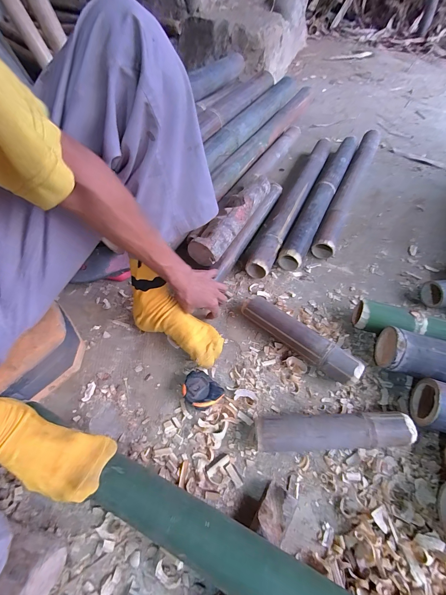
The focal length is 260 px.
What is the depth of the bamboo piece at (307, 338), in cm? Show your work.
Endpoints: (244, 302), (359, 379)
Physical size ≈ 27.8 cm
Size in pixels = √((359 - 244)² + (379 - 302)²) = 138 px
Distance from the camera = focal length × physical size / size in pixels = 260 × 27.8 / 138 = 52.4 cm
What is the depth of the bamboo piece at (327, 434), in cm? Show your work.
Endpoints: (255, 433), (417, 431)
Physical size ≈ 26.6 cm
Size in pixels = √((417 - 255)² + (433 - 431)²) = 162 px
Distance from the camera = focal length × physical size / size in pixels = 260 × 26.6 / 162 = 42.7 cm
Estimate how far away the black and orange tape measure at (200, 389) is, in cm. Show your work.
Endpoints: (186, 375), (216, 403)
Physical size ≈ 7.3 cm
Size in pixels = √((216 - 186)² + (403 - 375)²) = 41 px
Distance from the camera = focal length × physical size / size in pixels = 260 × 7.3 / 41 = 46.3 cm
